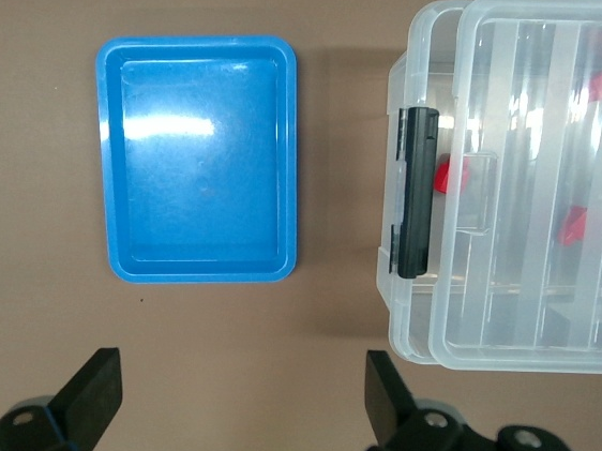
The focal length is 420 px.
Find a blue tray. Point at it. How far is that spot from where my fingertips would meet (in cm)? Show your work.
Where the fingertips would meet: at (243, 374), depth ≈ 16.4 cm
Blue tray: at (197, 111), depth ≈ 57.7 cm
Ahead = object depth − fingertip depth = 57.7 − 16.4 = 41.3 cm
Right of the fingertips ≈ -8.9 cm
Down from the fingertips ≈ -21.0 cm
Total distance = √(ahead² + right² + down²) = √(41.3² + (-8.9)² + (-21.0)²) = 47.2 cm
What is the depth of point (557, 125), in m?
0.438
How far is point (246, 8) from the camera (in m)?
0.558
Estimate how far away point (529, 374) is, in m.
0.653
